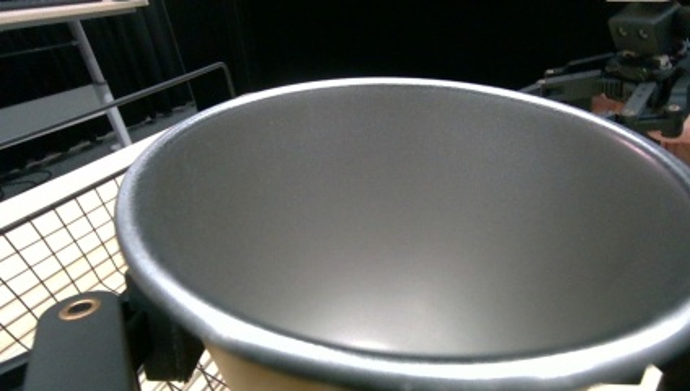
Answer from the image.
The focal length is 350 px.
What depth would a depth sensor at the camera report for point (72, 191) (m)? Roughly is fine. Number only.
0.4
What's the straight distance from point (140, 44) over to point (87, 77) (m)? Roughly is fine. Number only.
0.4
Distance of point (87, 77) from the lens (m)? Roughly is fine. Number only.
1.9
